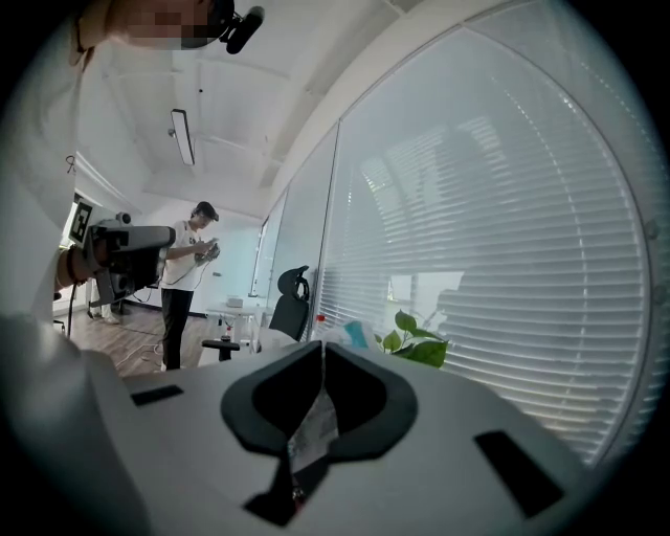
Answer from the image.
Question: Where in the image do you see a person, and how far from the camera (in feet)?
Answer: x=185, y=282, 3.6 feet

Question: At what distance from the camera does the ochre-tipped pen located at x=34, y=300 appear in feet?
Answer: no ochre-tipped pen in this image

